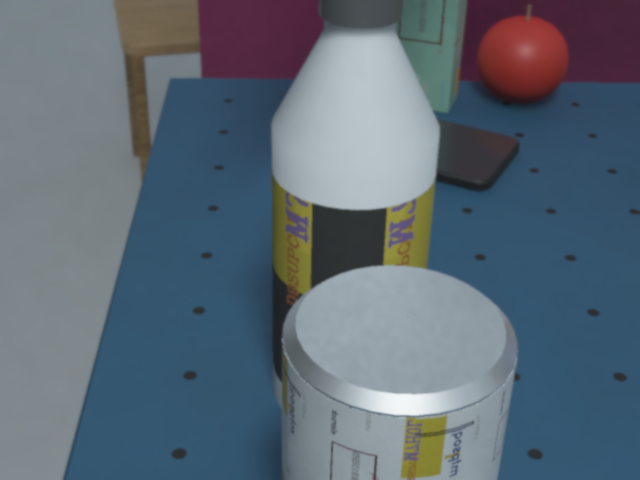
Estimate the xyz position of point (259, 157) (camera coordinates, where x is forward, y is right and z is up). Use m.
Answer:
(0.638, -0.039, 0.053)

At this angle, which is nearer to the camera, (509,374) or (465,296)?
(509,374)

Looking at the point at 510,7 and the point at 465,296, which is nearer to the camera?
the point at 465,296

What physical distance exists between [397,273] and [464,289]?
0.023 metres

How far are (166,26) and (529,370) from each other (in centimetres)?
179.2

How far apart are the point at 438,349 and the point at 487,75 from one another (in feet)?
1.401

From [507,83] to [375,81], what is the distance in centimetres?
35.4

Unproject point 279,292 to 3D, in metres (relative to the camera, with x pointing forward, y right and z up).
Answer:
(0.408, -0.017, -0.022)

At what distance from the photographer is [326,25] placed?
357 millimetres

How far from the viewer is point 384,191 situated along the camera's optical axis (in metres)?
0.364

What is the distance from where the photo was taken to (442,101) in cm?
69.5

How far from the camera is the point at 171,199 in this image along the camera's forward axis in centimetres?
59.1

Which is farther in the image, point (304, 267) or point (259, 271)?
point (259, 271)

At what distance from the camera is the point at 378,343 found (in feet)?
0.999

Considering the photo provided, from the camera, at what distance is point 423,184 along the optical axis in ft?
1.230

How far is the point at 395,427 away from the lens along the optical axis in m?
0.286

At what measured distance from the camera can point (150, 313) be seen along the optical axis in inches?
19.55
